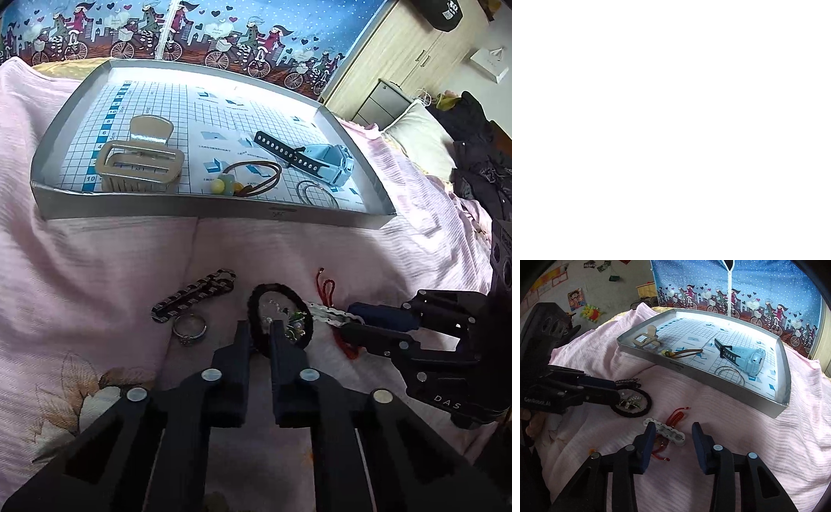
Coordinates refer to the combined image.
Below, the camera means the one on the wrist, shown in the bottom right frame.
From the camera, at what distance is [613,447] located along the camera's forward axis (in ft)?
0.339

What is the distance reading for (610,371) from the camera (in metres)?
0.214

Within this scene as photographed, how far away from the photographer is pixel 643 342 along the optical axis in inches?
8.52

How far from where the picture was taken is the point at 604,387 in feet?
0.473

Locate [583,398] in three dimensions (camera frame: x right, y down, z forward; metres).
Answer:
(-0.091, 0.003, 0.095)

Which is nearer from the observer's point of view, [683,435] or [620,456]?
[620,456]

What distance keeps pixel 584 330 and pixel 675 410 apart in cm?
214.9

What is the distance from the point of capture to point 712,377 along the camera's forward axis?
14.5 cm

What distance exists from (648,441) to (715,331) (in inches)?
11.49

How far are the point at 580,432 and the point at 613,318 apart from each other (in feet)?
2.253

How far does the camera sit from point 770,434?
4.10 inches

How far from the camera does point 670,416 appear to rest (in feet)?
0.471

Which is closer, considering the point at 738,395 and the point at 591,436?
the point at 591,436

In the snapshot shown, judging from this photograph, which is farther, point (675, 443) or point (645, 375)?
point (645, 375)

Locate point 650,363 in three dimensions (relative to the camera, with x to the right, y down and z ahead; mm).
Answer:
(-43, -59, 210)

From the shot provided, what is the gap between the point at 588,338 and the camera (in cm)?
27.0

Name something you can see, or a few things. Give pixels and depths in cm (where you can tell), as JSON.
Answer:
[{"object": "tray", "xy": [714, 384], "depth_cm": 15.2}, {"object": "black ring", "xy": [649, 403]}, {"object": "red cord", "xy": [677, 413]}, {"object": "blue printed fabric wardrobe", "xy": [753, 289]}, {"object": "white perforated clip", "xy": [667, 431], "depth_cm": 12.4}]

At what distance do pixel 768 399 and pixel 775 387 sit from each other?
73mm
